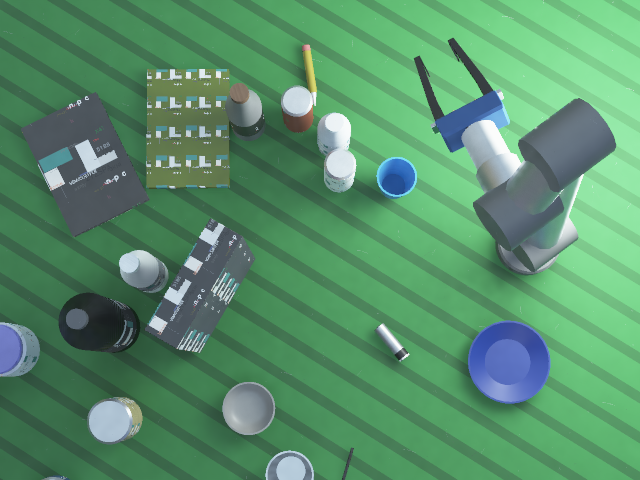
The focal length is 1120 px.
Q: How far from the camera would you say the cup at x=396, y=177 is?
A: 6.5 feet
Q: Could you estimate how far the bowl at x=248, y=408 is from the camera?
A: 6.3 feet
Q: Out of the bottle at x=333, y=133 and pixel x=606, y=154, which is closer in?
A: Pixel x=606, y=154
